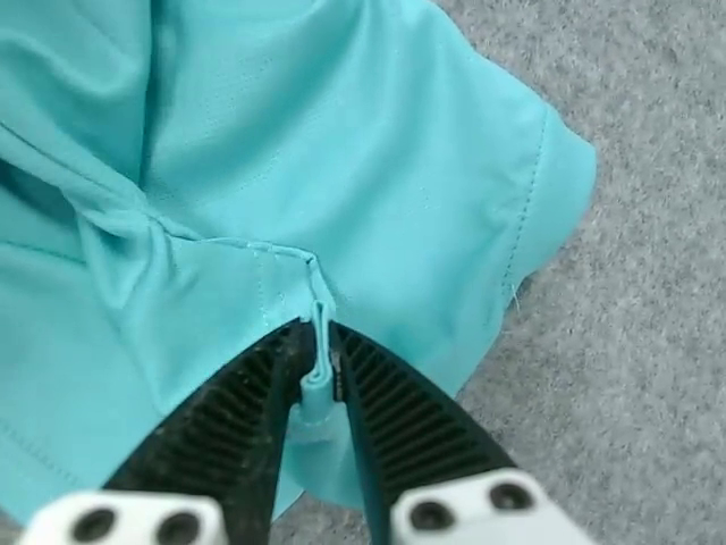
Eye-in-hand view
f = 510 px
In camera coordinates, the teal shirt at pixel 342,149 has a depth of 6 inches.
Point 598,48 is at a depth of 9 inches.
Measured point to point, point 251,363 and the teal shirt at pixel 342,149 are 3 inches apart.
